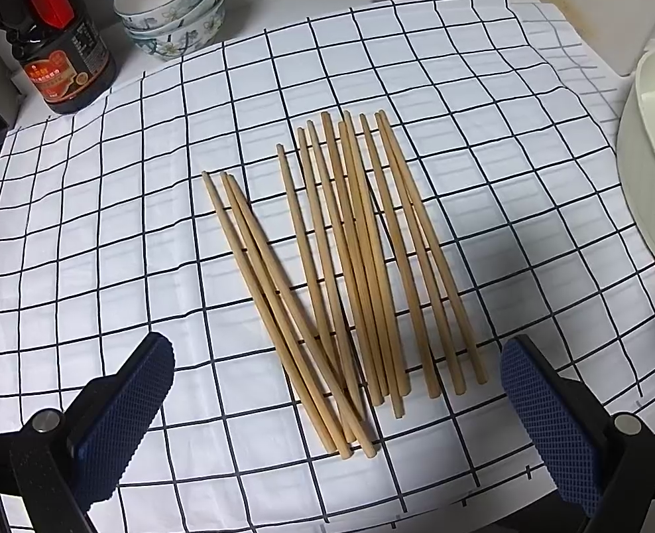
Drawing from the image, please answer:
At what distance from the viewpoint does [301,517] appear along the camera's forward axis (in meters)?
0.224

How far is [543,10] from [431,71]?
201 millimetres

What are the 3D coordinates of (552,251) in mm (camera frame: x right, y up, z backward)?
(173, 8, -280)

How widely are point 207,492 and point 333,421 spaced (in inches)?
3.88

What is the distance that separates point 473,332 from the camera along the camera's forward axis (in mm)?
265

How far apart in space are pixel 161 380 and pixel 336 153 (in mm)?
261

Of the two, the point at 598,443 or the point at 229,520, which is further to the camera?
the point at 229,520

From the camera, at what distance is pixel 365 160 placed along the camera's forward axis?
325mm

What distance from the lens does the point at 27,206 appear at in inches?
13.28

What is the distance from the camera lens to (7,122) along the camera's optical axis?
1.268 feet

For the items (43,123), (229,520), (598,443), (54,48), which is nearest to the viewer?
(598,443)

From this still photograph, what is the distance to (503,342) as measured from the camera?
259 millimetres

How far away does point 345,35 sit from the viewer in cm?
37.1

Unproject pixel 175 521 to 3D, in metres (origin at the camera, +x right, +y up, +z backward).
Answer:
(-0.103, -0.176, -0.224)

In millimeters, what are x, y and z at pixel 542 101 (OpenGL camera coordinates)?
(210, 155, -331)

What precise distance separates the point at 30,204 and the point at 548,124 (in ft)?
1.718

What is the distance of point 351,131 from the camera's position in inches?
13.06

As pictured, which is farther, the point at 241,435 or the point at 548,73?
the point at 548,73

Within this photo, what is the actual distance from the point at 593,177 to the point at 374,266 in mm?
215

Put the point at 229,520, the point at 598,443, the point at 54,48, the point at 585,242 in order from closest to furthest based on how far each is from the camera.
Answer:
the point at 598,443 → the point at 229,520 → the point at 585,242 → the point at 54,48

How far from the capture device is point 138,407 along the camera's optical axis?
0.088 meters

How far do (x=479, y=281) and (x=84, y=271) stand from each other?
0.319m

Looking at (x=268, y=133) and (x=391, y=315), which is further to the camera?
(x=268, y=133)
